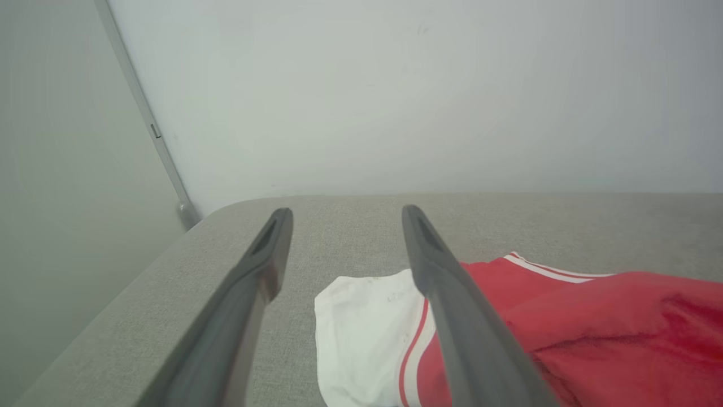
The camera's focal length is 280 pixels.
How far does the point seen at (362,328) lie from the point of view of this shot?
24.7 cm.
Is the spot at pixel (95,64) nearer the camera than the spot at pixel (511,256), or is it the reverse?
The spot at pixel (511,256).
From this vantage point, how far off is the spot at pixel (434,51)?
53.0 cm.
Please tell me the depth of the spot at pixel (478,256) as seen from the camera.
31.0 cm.
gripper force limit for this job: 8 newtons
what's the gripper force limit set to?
the gripper force limit is 8 newtons.
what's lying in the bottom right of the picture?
red fabric with white stripes
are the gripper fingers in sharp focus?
no, they're a bit blurry
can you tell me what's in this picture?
a gripper's two dark grey fingers are held over a red and white piece of fabric lying on a grey surface, with a pale wall behind it.
